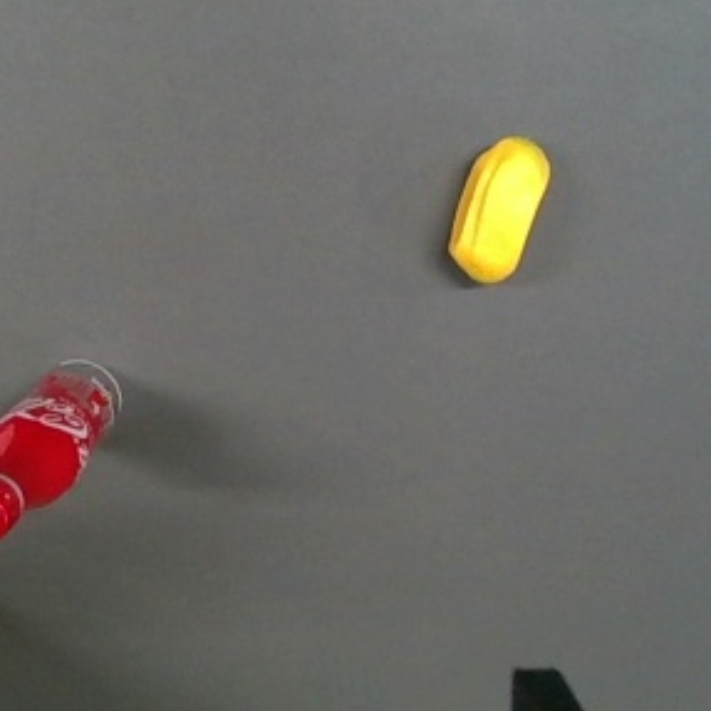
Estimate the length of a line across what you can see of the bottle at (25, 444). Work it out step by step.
Real size ≈ 5.0 cm
Edges: (1, 420), (68, 486)
Size in pixels = √((68 - 1)² + (486 - 420)²) = 94 px
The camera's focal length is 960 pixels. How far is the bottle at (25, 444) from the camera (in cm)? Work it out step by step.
Depth = focal length · real size / size in pixels = 960 · 5.0 / 94 = 51.1 cm
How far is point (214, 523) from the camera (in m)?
0.628
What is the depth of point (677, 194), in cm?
56.4
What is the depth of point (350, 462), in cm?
61.4
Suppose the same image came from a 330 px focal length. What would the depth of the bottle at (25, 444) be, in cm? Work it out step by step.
Depth = focal length · real size / size in pixels = 330 · 5.0 / 94 = 17.6 cm
